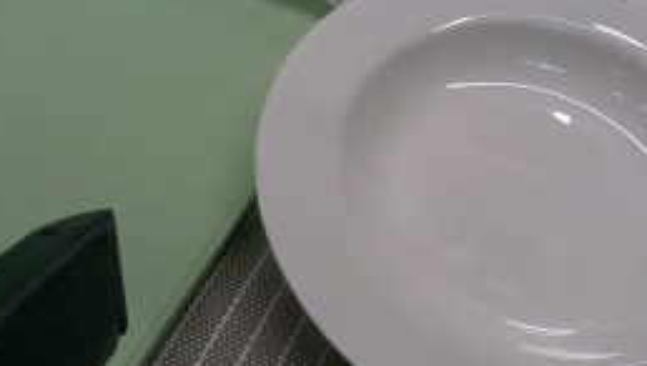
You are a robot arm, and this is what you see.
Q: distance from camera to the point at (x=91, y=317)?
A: It's roughly 8.1 centimetres from the lens.
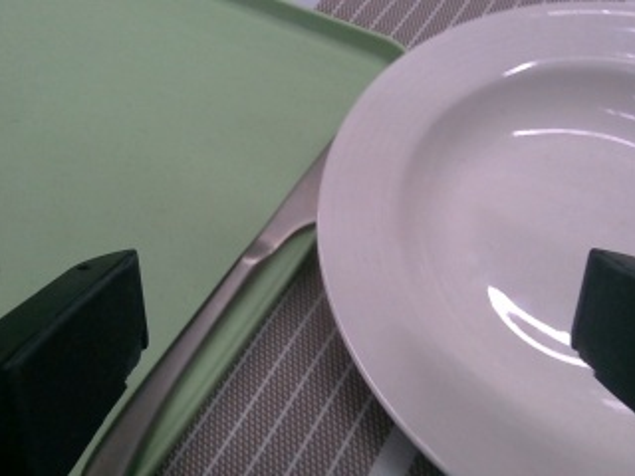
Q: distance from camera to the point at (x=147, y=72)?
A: It's roughly 24.8 centimetres from the lens.
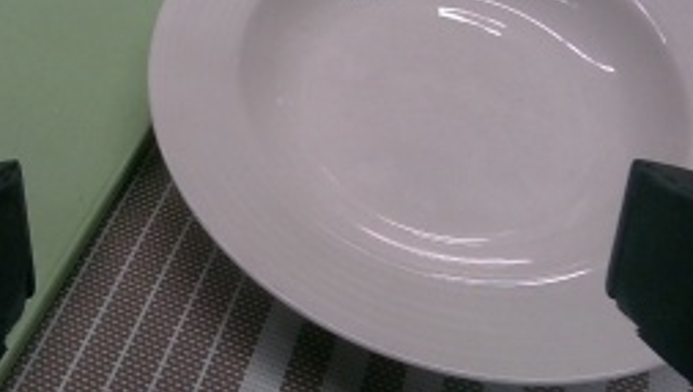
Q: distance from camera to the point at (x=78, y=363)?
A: It's roughly 17.5 centimetres from the lens.
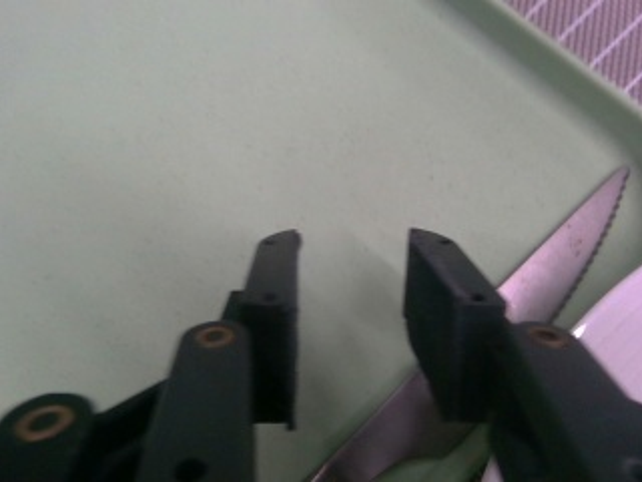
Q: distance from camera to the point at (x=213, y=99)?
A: It's roughly 14.6 centimetres from the lens.
